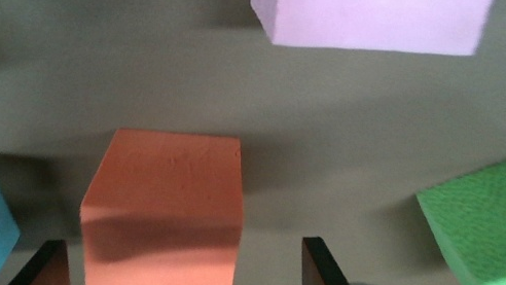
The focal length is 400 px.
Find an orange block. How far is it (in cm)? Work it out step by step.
Position in the image: (164, 221)
Edge pixels: (80, 218), (240, 231)
Size in pixels = √((240 − 80)² + (231 − 218)²) = 161 px
Physical size ≈ 6.0 cm
Depth = focal length × physical size ÷ size in pixels = 400 × 6.0 ÷ 161 = 14.9 cm
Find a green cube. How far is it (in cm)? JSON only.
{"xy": [488, 252], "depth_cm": 17.2}
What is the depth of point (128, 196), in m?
0.155
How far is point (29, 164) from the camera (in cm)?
20.7
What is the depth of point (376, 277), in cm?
23.8
